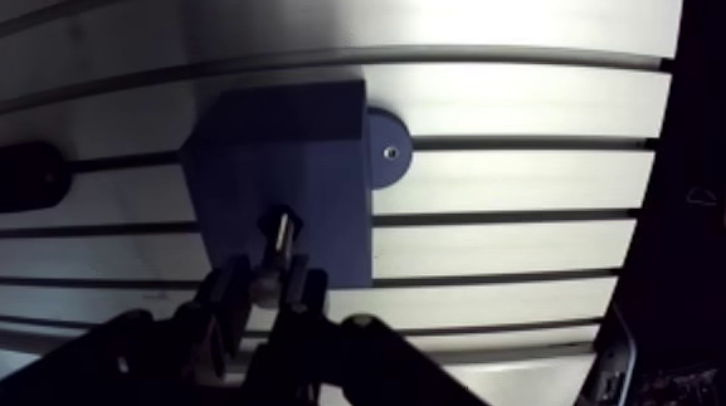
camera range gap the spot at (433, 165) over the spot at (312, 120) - 0.066 m
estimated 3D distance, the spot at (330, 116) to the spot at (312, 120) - 0.008 m
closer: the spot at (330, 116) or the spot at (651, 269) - the spot at (330, 116)
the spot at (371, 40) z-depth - 0.227 m
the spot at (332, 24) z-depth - 0.222 m
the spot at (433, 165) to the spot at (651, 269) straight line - 1.684 m
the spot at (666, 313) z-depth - 1.689 m
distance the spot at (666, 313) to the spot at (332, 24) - 2.022 m
